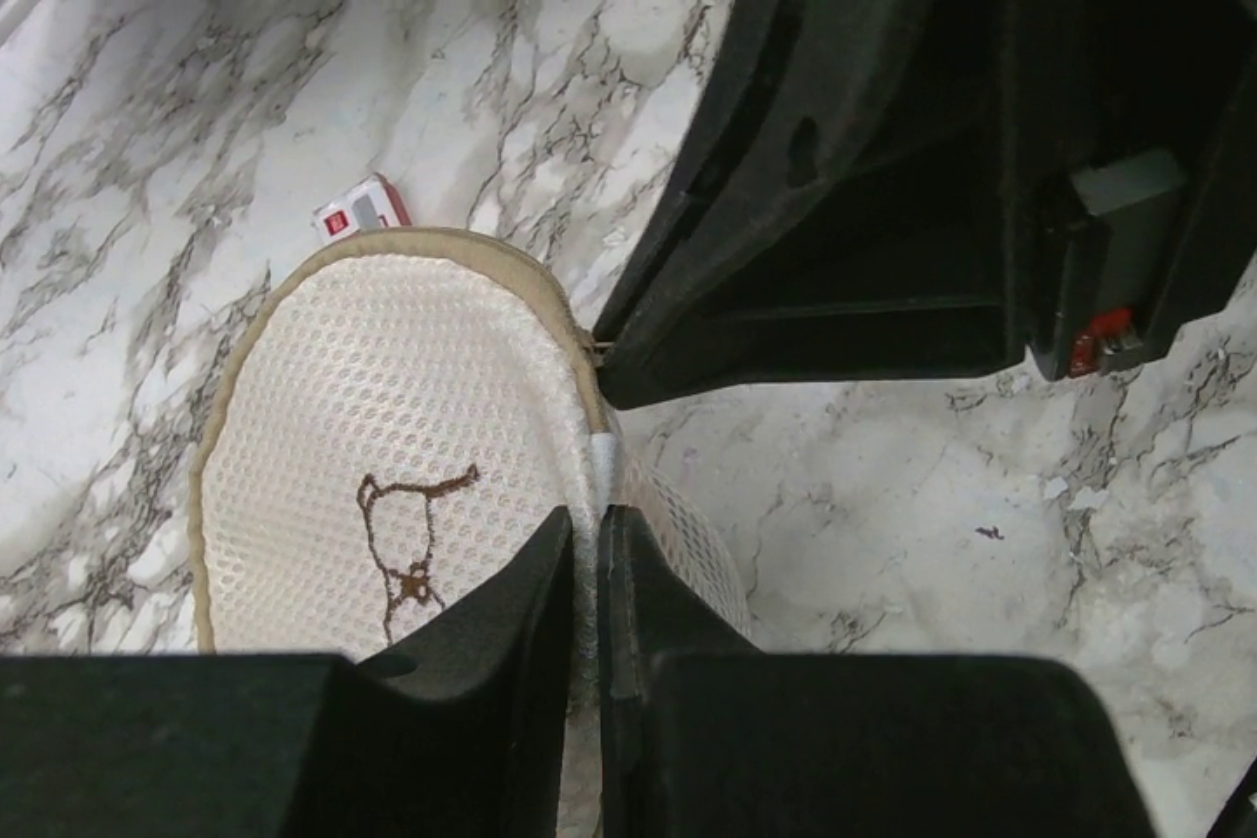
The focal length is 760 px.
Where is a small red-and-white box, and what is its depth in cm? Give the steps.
Position in the image: (367, 210)
Endpoints: (314, 217), (400, 198)
Span in the image = sqrt((400 - 314)^2 + (217 - 198)^2) = 88 px
True span: about 4.1 cm
Depth = focal length * true span / span in the image = 760 * 4.1 / 88 = 35.4 cm
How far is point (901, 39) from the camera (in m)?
0.07
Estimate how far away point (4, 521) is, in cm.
36.2
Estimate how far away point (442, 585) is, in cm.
16.8
